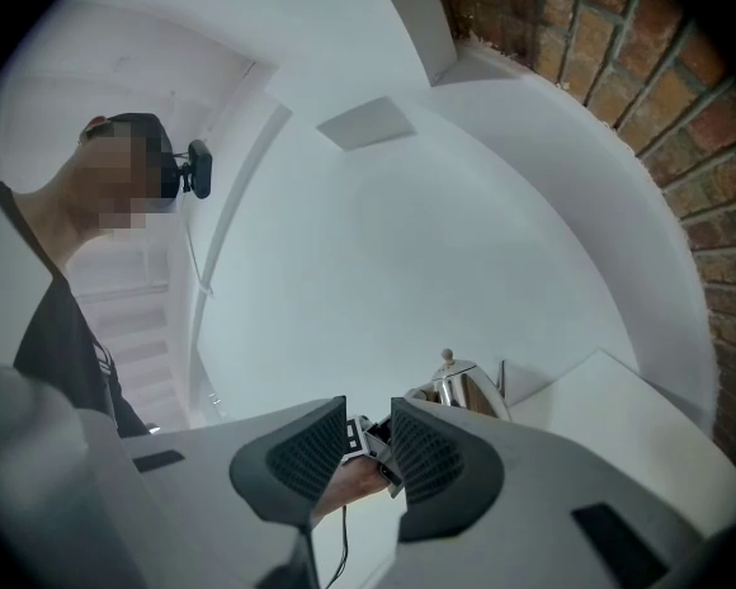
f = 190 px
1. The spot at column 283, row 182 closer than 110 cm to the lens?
Yes.
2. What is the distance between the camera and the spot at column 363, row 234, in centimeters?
53.5
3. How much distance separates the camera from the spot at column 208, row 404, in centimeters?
226.1
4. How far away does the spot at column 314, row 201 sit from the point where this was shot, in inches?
24.1
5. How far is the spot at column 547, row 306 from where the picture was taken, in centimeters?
32.9
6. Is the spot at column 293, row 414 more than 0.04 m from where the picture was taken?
Yes.
